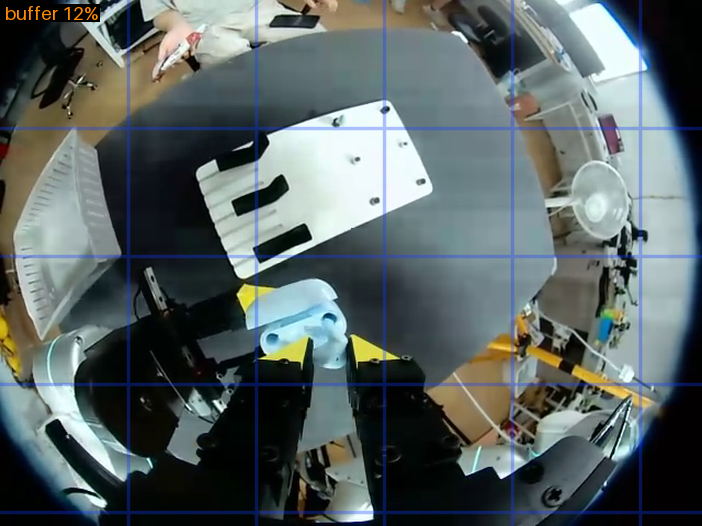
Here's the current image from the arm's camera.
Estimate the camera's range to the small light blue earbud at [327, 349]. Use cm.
12.0cm
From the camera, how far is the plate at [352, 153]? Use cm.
28.9cm
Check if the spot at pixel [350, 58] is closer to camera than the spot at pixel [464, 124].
yes
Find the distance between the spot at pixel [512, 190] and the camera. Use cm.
36.8cm
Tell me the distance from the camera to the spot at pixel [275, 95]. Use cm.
26.7cm
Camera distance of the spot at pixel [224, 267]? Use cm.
27.3cm
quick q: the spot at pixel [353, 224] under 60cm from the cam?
yes
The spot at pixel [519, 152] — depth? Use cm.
37.4cm
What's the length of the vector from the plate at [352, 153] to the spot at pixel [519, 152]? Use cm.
41.9cm
